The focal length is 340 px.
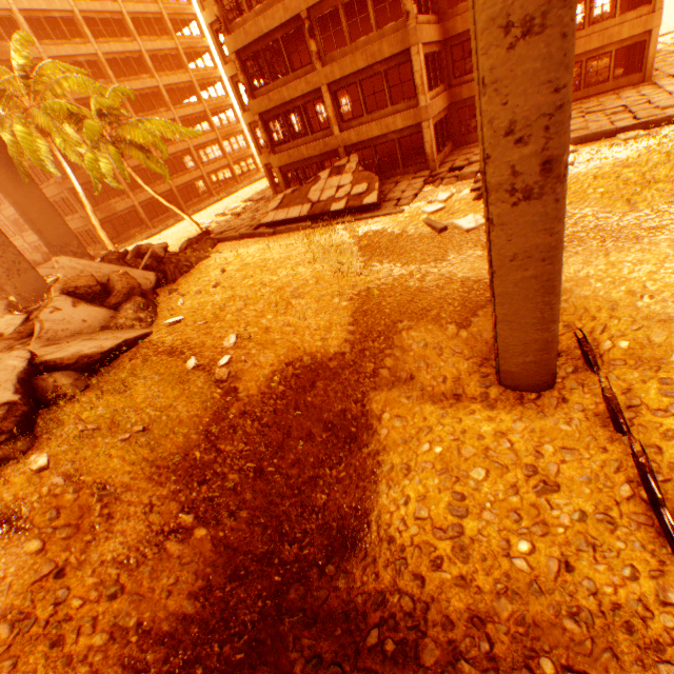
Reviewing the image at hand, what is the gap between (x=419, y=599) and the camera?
530 centimetres

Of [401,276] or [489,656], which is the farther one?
[401,276]

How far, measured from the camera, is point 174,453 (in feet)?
22.5

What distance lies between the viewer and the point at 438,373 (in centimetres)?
877

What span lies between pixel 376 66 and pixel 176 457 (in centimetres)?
1906

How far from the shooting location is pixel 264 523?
21.4 feet

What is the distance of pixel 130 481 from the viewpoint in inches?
248

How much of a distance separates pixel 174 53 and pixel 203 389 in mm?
46024

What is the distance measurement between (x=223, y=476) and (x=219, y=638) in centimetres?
252

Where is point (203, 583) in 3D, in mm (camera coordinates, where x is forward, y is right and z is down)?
(5562, -2199, 4076)

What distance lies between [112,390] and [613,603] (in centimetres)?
940

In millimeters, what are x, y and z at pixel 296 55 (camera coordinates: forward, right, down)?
(27578, -3318, -23054)

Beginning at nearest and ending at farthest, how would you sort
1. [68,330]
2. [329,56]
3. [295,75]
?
[68,330] → [329,56] → [295,75]

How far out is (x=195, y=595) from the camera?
17.7 ft

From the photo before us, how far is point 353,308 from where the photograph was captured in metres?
10.0

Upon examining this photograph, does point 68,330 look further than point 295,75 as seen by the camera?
No

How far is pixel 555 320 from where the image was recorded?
6.46 m

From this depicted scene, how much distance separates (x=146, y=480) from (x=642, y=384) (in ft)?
32.5

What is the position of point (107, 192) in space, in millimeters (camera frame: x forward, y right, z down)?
(31859, -21654, -13690)

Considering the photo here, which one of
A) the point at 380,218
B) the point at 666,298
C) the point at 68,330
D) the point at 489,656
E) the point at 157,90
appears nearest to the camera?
the point at 489,656

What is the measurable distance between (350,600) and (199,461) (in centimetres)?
377

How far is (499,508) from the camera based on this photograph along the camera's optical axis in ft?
19.4

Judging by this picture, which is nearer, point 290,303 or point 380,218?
point 290,303
